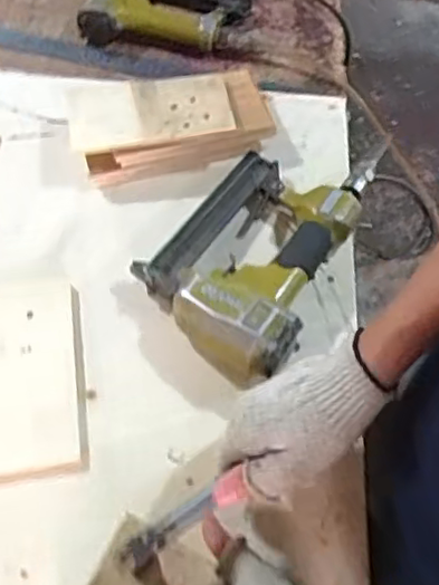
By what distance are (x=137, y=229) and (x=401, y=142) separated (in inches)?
46.63

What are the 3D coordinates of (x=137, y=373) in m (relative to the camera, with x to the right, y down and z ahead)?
(-0.072, 0.071, 0.627)

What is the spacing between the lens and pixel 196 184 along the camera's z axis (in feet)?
2.41

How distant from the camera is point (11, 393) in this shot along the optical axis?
0.61 meters

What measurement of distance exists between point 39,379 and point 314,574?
27.7cm

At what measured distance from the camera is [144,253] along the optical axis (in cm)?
67.5

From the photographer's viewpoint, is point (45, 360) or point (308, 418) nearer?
point (308, 418)

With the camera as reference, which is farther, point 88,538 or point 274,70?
point 274,70

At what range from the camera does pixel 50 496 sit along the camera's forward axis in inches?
22.64

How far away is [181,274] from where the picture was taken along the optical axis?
62.4 centimetres

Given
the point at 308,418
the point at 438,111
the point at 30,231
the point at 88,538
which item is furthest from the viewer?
the point at 438,111

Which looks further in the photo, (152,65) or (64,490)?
(152,65)

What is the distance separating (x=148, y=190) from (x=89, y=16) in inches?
10.37

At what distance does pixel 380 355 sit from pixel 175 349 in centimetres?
21.2

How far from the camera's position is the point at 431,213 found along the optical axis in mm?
1626

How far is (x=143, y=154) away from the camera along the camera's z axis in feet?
2.29

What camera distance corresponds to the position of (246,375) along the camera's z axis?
0.61 m

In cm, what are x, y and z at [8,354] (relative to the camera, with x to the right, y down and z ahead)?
(-18.6, 5.4, 62.1)

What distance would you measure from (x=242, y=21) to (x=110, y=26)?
16.8cm

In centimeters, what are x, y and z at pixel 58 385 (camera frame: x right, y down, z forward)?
(-14.0, 8.0, 61.5)

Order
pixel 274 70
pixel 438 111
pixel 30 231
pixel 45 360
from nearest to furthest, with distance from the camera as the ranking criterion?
1. pixel 45 360
2. pixel 30 231
3. pixel 274 70
4. pixel 438 111

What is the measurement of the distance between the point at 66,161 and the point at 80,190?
0.04 m

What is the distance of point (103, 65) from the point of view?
0.84 meters
